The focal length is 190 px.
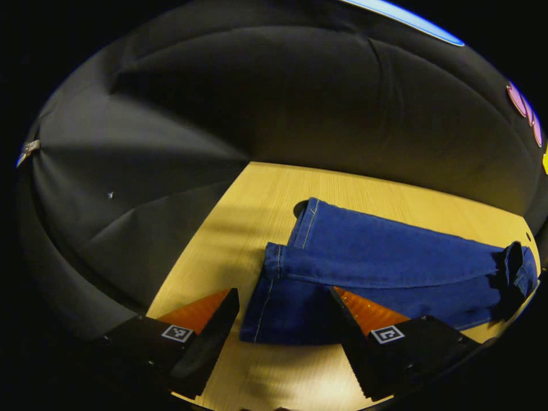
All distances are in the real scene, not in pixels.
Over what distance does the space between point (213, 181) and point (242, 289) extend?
0.860 feet

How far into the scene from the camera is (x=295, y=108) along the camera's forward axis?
0.738 feet

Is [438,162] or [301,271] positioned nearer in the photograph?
[301,271]

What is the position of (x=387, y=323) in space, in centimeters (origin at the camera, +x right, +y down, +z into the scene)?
(6.5, 7.9, 6.9)

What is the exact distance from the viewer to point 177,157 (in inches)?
11.30

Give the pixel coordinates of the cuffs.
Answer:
(286, 251)

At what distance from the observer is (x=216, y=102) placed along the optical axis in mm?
225

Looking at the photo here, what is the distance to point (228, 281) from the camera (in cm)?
16.7

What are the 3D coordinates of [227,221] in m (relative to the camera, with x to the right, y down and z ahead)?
(-0.062, 0.024, 0.237)

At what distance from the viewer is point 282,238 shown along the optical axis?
0.698 ft

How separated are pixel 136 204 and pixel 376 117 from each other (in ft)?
1.506

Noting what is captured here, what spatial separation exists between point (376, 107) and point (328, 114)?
7.2 centimetres

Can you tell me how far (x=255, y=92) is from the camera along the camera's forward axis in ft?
0.682

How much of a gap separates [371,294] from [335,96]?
0.887 feet

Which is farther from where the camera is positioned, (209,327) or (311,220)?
(311,220)

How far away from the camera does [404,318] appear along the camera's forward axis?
0.069 m

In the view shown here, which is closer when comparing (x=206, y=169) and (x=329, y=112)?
(x=329, y=112)

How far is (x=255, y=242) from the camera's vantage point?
208 millimetres
